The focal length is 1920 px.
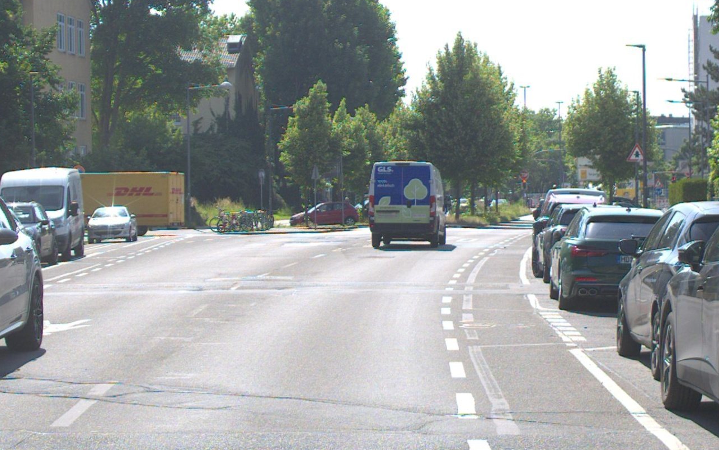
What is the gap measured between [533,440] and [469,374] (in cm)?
464

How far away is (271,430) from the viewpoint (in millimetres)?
12815

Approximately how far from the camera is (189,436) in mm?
12460

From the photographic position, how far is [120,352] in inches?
762

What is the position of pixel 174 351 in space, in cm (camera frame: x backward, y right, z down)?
(-1916, -185, 125)

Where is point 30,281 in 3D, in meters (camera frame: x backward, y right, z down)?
(-18.36, -3.15, 0.54)

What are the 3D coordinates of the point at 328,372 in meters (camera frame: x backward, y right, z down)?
(-16.92, -0.27, 1.29)

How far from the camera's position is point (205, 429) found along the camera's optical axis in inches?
506

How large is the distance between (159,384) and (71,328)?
6.74 m

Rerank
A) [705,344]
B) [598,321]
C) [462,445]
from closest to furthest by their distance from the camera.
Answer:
[462,445], [705,344], [598,321]

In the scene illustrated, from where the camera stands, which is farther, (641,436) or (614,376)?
(614,376)

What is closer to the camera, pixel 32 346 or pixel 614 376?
pixel 614 376

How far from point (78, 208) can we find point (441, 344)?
104 ft

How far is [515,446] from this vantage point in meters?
11.9

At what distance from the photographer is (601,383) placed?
1618 cm

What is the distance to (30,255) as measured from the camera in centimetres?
1844

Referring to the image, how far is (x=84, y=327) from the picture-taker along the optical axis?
22755mm

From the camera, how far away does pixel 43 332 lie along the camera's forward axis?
66.2 feet

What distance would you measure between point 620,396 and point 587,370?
2.33m

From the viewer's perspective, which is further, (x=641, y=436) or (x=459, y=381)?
(x=459, y=381)

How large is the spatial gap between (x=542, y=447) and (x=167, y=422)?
2.82 m

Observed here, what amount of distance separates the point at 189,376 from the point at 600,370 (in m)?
3.71

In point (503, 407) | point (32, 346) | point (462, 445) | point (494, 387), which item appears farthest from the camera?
point (32, 346)
